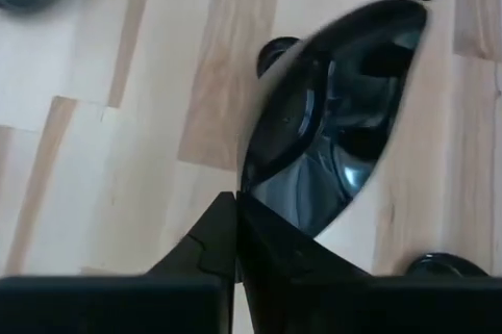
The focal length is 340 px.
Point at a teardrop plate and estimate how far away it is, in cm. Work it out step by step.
Location: (334, 130)
Opposite edges: (276, 82), (390, 129)
Size in pixels = √((390 − 276)² + (129 − 82)²) = 123 px
Real size ≈ 4.0 cm
Distance = focal length × real size ÷ size in pixels = 340 × 4.0 ÷ 123 = 11.1 cm
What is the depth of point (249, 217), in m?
0.086
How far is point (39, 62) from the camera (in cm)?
22.3
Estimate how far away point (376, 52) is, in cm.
9.5
